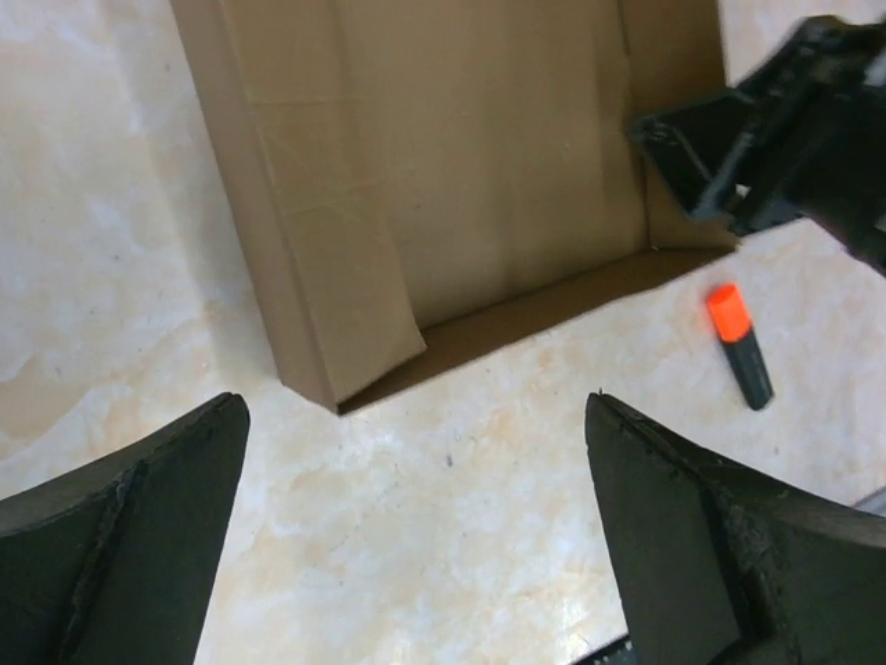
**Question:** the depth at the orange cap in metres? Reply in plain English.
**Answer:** The estimated depth of the orange cap from the camera is 0.418 m.

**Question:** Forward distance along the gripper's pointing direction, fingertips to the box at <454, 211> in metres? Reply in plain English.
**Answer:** Looking down the gripper's axis, the fingertips are behind the box by 0.173 m.

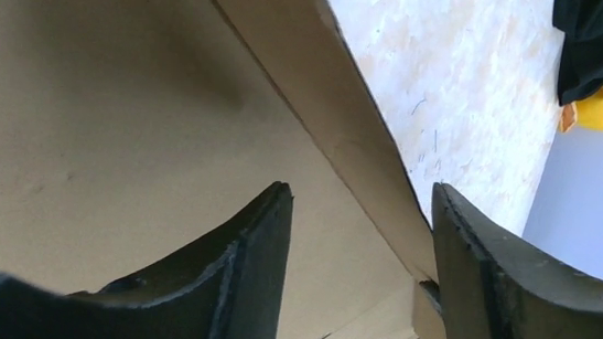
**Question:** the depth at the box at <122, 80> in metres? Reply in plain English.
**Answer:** The estimated depth of the box at <122, 80> from the camera is 0.191 m.

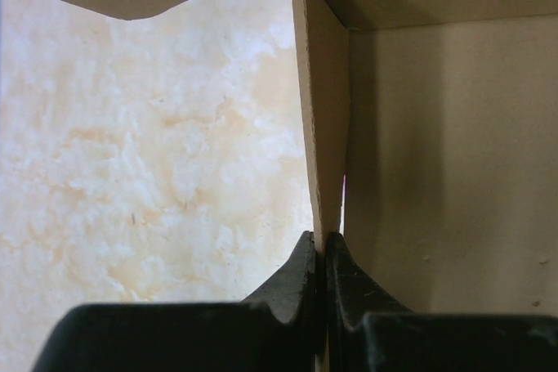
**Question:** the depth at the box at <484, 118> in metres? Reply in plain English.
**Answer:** The estimated depth of the box from the camera is 0.156 m.

